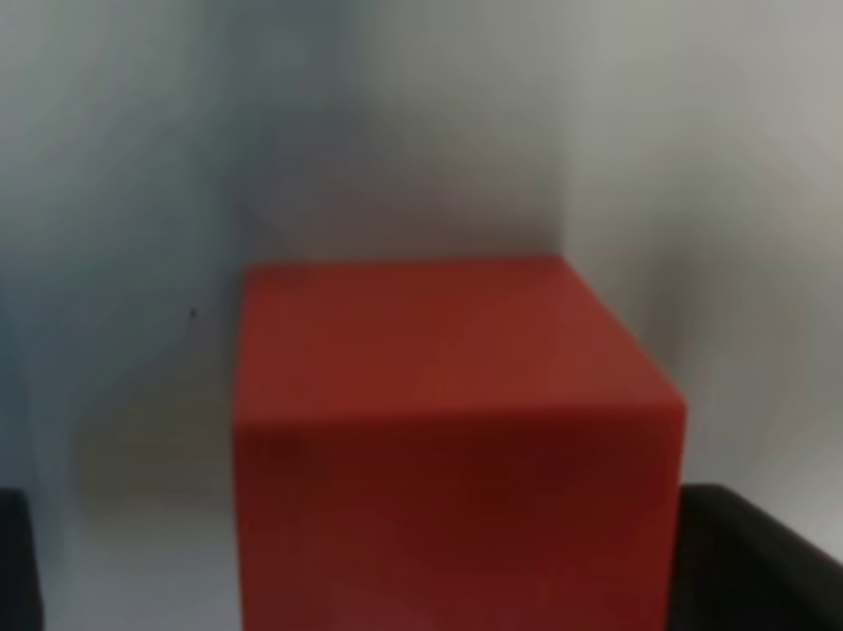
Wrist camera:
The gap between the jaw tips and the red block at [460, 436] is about 4.3 cm.
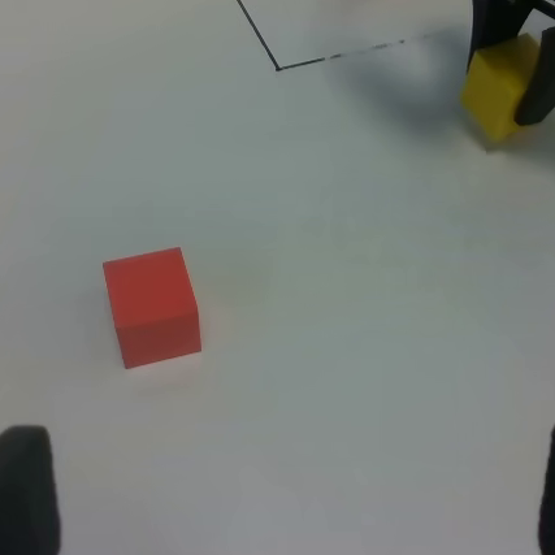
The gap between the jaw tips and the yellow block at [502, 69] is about 38.7 cm.
